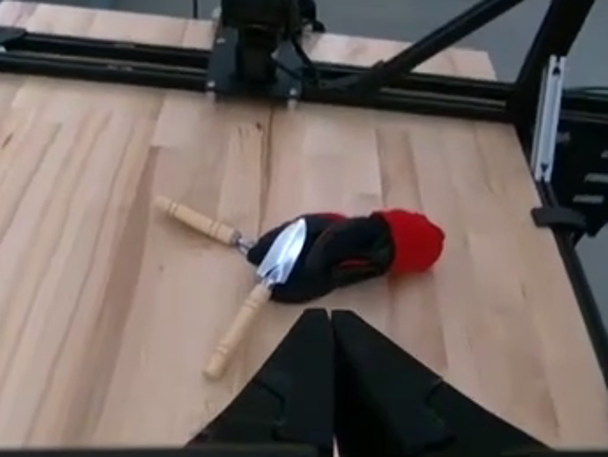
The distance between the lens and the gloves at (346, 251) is 52.7 centimeters.
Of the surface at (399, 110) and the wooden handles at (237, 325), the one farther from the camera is the surface at (399, 110).
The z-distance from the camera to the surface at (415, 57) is 73.4 centimeters.
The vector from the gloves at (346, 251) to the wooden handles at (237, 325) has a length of 12.0 centimeters.
